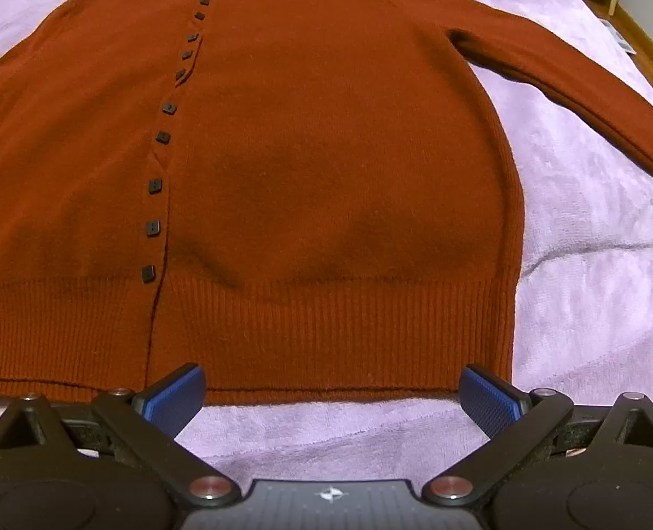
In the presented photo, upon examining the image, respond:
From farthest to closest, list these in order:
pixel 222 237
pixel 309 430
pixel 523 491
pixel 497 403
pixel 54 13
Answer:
1. pixel 54 13
2. pixel 222 237
3. pixel 309 430
4. pixel 497 403
5. pixel 523 491

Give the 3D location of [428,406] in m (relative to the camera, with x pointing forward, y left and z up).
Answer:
(0.217, -0.058, -0.080)

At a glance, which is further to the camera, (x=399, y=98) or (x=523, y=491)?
(x=399, y=98)

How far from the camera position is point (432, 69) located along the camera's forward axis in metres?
0.30

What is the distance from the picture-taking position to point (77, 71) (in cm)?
29.6

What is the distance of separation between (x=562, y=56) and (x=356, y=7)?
8.45 inches

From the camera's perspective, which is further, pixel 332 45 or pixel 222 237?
pixel 332 45

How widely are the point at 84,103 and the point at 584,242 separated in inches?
15.89

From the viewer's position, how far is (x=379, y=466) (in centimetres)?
20.4

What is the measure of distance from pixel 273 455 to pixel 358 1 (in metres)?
0.40

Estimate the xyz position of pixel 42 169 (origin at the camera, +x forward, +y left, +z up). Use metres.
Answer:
(0.247, 0.213, 0.072)

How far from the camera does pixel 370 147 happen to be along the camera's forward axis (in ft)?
0.86

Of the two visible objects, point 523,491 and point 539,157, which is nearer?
point 523,491

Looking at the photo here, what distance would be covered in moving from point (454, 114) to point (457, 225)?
96 millimetres

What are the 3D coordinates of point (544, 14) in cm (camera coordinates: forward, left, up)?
(38.6, -27.1, 31.5)

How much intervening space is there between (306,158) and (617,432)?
0.23 meters

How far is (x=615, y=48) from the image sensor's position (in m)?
0.38

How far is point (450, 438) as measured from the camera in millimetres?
210

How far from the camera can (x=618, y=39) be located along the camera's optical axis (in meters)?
1.31

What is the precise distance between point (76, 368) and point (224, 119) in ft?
0.63

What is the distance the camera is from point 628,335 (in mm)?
235

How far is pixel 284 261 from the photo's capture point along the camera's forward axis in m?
0.24

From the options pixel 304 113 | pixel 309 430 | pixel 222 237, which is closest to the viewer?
pixel 309 430
